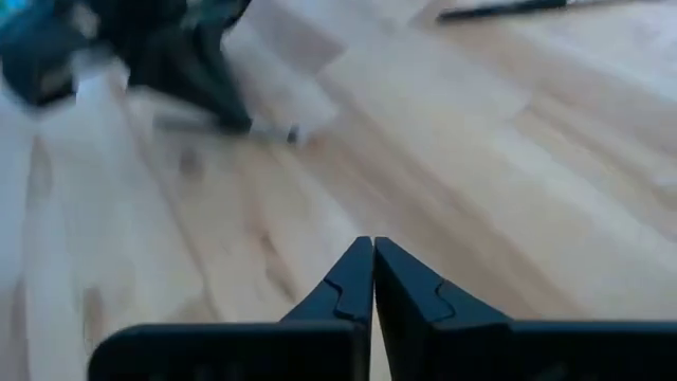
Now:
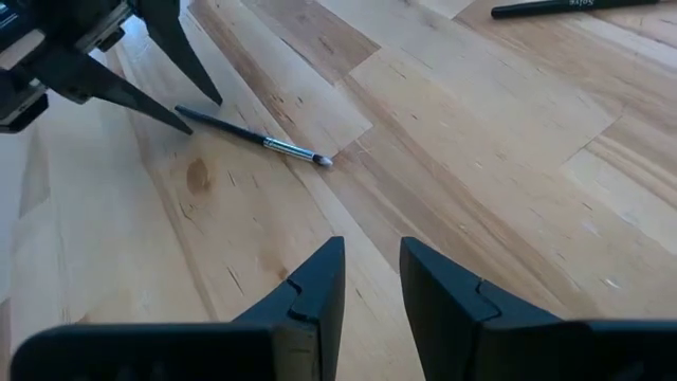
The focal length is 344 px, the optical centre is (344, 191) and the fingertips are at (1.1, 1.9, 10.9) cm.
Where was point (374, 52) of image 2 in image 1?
[343, 51]
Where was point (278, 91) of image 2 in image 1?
[261, 88]
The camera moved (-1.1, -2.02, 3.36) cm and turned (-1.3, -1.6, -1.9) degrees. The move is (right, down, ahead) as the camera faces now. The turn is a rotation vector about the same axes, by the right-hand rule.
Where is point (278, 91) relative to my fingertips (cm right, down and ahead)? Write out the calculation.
Same point in image 1: (261, 88)
Lens distortion: small, but the point shifts too little to triangulate reliably
Depth by eye ≈ 24.6 cm
Right of the camera = (x - centre x) × depth / focal length = (278 - 344) × 24.6 / 344 = -4.7 cm
Down from the camera = (y - centre y) × depth / focal length = (91 - 191) × 24.6 / 344 = -7.2 cm
Offset = (right, down, depth) - fingertips = (-4.7, -7.2, 24.6) - (1.1, 1.9, 10.9) = (-5.8, -9.1, 13.7) cm
Between the fingers? no
